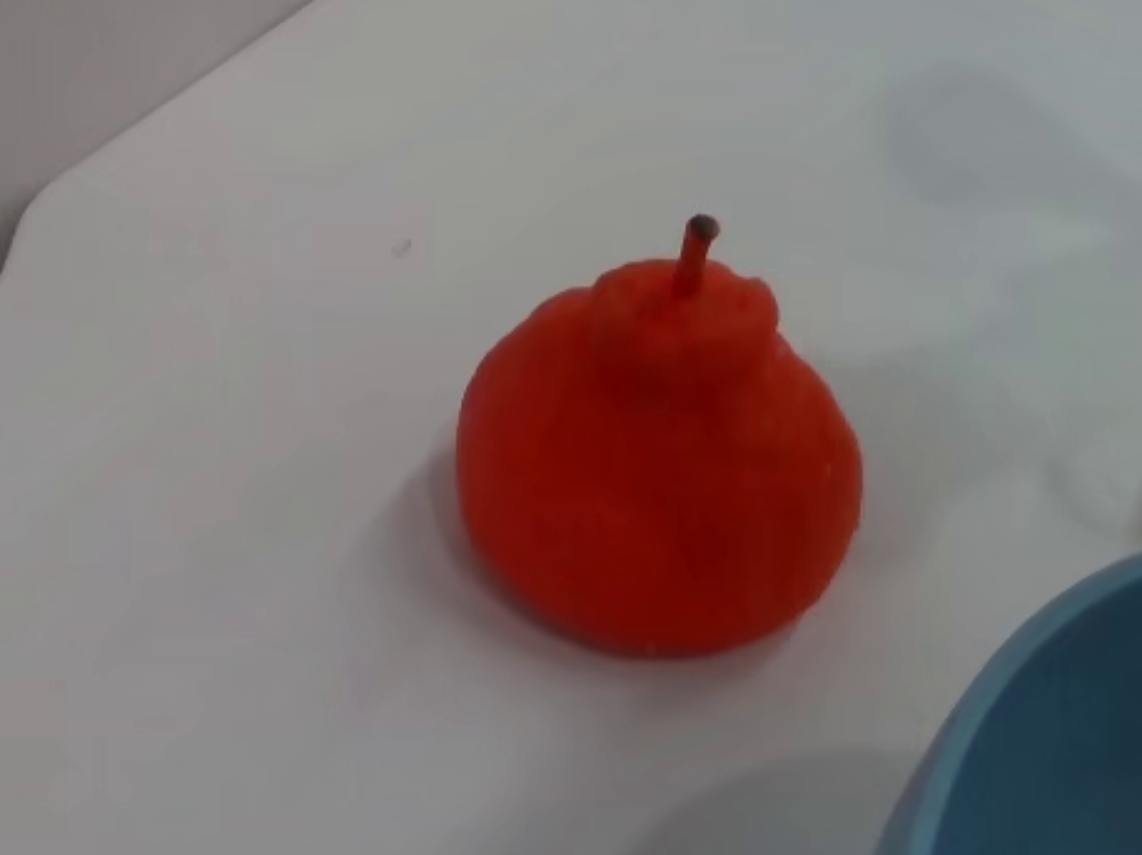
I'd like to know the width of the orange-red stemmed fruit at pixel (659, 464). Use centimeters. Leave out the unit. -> 8.0
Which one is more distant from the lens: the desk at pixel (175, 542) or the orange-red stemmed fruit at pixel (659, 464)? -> desk
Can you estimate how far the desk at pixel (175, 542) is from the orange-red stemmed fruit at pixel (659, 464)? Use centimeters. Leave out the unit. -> 11.3
